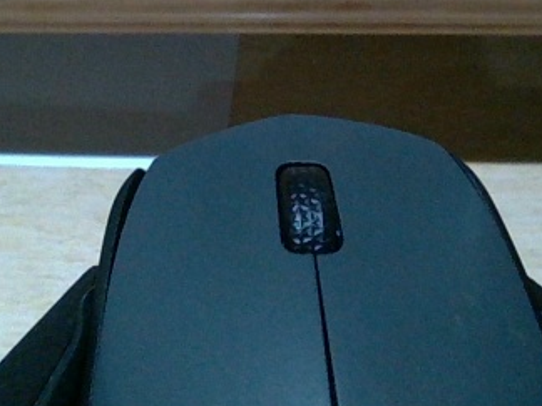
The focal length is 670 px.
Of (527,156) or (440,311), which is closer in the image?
(440,311)

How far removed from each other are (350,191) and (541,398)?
0.113 ft

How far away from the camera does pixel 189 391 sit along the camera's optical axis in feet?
0.249

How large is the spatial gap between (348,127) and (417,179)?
14 millimetres

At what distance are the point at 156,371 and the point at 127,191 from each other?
0.031m

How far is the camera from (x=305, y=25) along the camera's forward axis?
0.174 meters

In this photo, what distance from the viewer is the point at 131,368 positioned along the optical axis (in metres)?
0.078

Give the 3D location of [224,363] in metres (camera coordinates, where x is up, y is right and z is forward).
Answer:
(-0.018, -0.005, 0.078)

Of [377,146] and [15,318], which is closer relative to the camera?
[377,146]

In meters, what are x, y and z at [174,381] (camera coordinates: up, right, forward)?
(-0.020, -0.011, 0.077)

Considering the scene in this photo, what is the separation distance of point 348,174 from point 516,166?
0.440ft

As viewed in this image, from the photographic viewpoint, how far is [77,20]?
0.575 feet

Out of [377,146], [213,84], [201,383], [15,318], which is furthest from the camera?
[213,84]

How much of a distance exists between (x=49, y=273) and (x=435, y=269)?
0.143 metres

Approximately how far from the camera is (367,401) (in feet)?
0.247

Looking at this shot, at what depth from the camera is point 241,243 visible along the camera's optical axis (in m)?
0.088

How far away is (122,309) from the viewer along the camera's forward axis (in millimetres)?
83

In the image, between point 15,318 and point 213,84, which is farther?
point 213,84

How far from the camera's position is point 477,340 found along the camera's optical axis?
8.1 cm

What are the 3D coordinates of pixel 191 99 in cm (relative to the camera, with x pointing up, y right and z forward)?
(3.7, -2.8, 23.3)

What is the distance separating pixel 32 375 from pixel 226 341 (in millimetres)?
22

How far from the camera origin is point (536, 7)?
0.162 m

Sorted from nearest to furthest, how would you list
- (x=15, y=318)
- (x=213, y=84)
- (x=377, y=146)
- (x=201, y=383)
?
(x=201, y=383) → (x=377, y=146) → (x=15, y=318) → (x=213, y=84)
